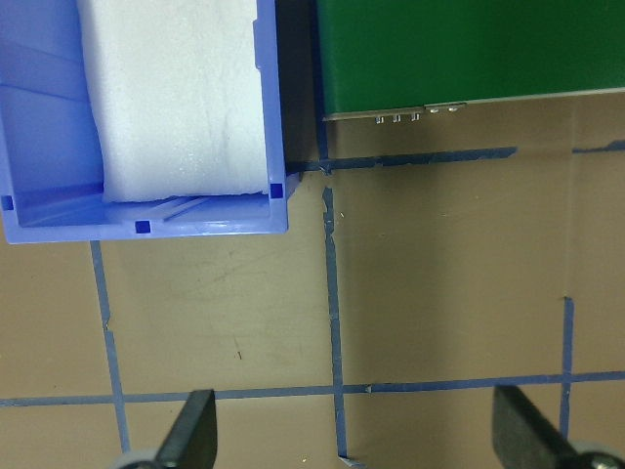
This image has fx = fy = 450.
Q1. Distance between end-effector fingertips and the blue bin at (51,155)?
1) 0.317 metres
2) 0.113 metres
3) 0.067 metres
4) 0.189 metres
A1. 1

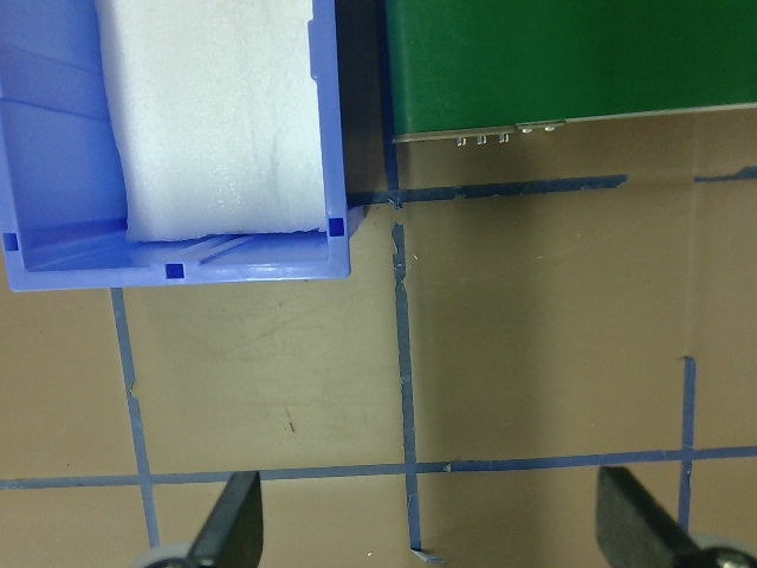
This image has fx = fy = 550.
Q2. Distance between end-effector fingertips and the blue bin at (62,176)?
1) 1.197 metres
2) 0.618 metres
3) 0.165 metres
4) 0.319 metres
A2. 4

